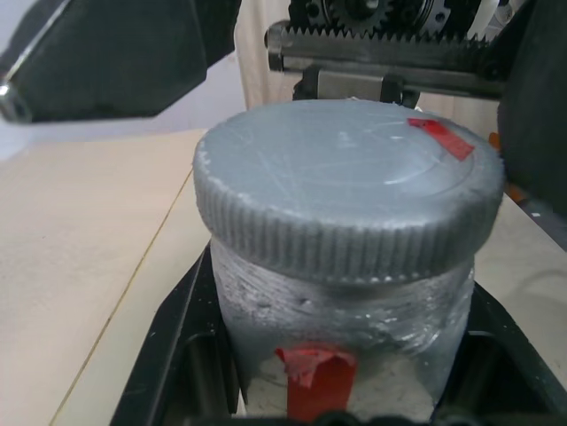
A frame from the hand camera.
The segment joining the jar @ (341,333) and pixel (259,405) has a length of 2.7cm.
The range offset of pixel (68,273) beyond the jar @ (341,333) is 28.9cm.
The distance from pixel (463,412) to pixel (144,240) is 35.0cm.
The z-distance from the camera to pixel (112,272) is 33.3cm.
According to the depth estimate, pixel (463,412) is 6.5cm from the camera.
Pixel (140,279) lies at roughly 32.0cm from the camera.
